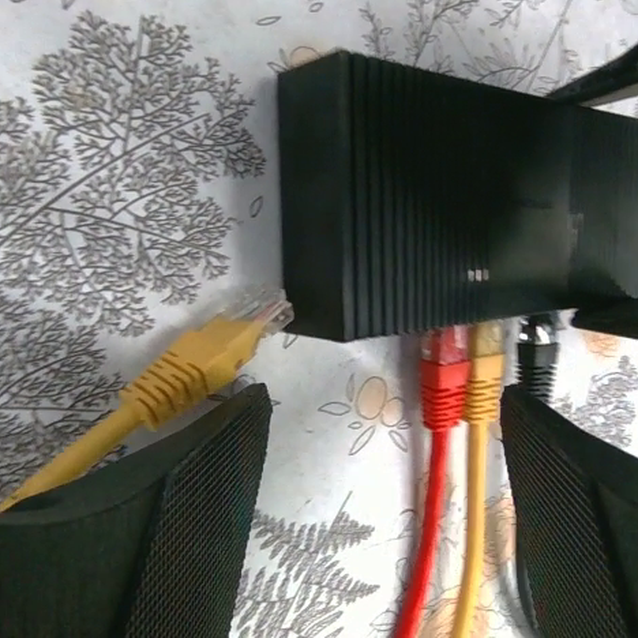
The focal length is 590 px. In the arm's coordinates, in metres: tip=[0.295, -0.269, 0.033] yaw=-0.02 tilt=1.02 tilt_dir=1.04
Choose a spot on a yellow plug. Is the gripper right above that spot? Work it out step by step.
Yellow plug: at (205, 357)
Where the gripper would land: (336, 380)
Gap right in the picture ~ -0.042 m
Gap up in the picture ~ 0.010 m
Picture right, in the arm's axes = (cos(yaw), sin(yaw)) = (cos(-0.02), sin(-0.02)) = (1.000, -0.020)
Picture up, in the arm's axes = (-sin(yaw), cos(yaw)) = (0.020, 1.000)
Move = gap right * picture right + gap up * picture up = -0.042 * (1.000, -0.020) + 0.010 * (0.020, 1.000) = (-0.042, 0.011) m
Goal = tip + move = (0.295, -0.269) + (-0.042, 0.011) = (0.253, -0.258) m
Distance to move = sqrt((-0.042)**2 + 0.011**2) = 0.043 m
Lined up (within 0.02 m)? 0.043 >= 0.02, so no
